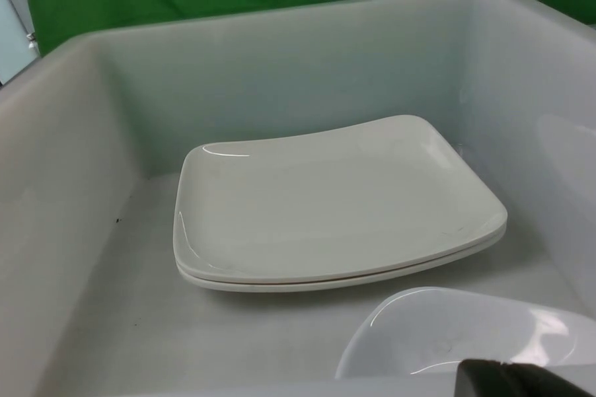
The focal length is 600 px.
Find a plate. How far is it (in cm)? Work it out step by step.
Position in the image: (359, 200)
Endpoints: (173, 226), (481, 181)
Size in the image = √((481 − 173)² + (226 − 181)²) = 311 px
Physical size ≈ 23.4 cm
Distance from the camera = focal length × physical size / size in the image = 600 × 23.4 / 311 = 45.1 cm
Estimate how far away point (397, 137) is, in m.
0.558
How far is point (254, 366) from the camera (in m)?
0.351
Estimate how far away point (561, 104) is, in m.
0.382
